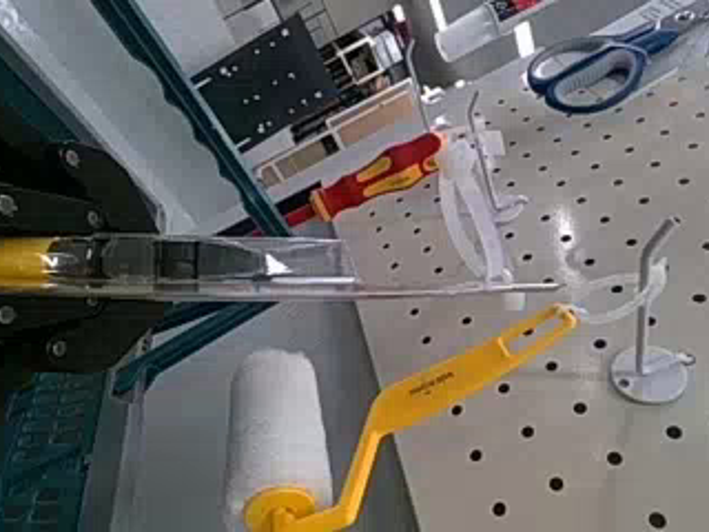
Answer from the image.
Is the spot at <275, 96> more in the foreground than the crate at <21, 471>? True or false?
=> False
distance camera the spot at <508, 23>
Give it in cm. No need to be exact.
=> 44 cm
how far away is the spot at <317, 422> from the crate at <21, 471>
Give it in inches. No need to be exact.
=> 6 in
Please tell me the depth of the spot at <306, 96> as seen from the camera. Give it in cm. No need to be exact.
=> 443 cm
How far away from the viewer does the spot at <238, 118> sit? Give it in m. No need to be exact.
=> 4.41 m
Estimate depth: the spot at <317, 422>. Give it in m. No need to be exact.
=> 0.21 m
